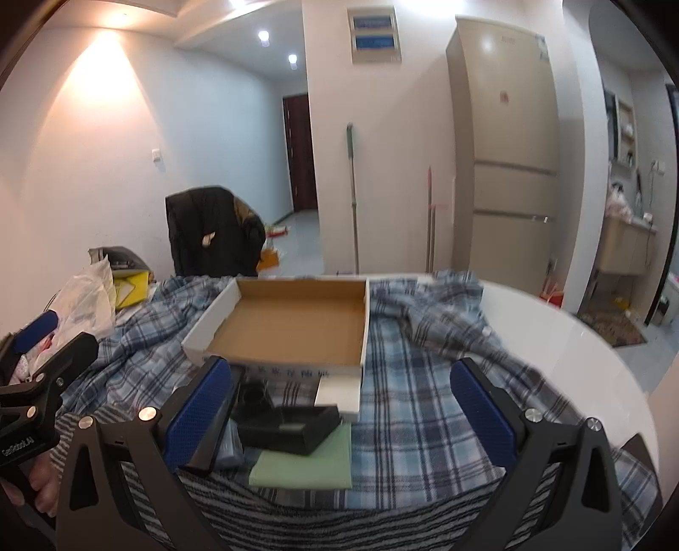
Verify: pixel (325, 331) has smaller depth from the camera than pixel (514, 385). Answer yes or no.
no

Is pixel (302, 87) more remote from the camera than pixel (474, 444)? Answer yes or no.
yes

Guess how far pixel (398, 185) is from the lens.
Estimated at 160.6 centimeters.

Range to pixel (396, 69)?
The camera is 123.7 centimeters from pixel (396, 69).

What's the distance to pixel (124, 353) from the camera position?
31.1 centimeters, roughly.

